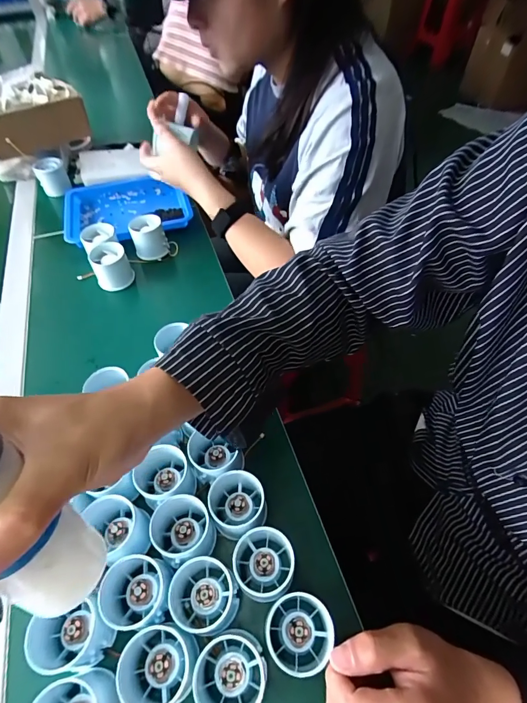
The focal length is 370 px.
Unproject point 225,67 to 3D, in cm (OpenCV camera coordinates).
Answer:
(-5.6, -41.4, 54.1)

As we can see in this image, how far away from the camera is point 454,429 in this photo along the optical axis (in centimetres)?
53.7

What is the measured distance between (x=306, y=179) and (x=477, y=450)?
0.427m

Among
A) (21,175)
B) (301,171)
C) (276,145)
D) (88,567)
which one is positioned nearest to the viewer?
(88,567)

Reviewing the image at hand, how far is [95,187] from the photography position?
0.733m

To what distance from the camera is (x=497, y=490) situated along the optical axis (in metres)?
0.452

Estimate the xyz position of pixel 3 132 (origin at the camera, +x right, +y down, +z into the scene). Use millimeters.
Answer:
(-500, -421, 715)

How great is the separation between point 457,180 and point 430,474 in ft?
1.303

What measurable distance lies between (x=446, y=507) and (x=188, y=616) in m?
0.346

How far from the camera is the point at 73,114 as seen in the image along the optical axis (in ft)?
2.507

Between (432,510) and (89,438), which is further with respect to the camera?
(432,510)

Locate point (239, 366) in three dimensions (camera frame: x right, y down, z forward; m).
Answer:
(-0.018, 0.012, 0.287)

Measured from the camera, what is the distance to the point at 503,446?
466 mm

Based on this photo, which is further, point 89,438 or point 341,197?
point 341,197

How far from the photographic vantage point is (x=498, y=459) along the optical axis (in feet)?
1.520

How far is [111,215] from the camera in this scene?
28.03 inches

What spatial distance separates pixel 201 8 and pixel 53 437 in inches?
21.81

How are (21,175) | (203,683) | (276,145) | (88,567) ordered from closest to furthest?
(88,567)
(203,683)
(276,145)
(21,175)

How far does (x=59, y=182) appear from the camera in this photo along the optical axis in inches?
29.58

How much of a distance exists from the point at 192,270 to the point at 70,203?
295 millimetres

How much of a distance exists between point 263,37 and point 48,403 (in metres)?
0.537

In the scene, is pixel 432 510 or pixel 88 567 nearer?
pixel 88 567

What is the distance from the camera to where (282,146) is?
0.572 m
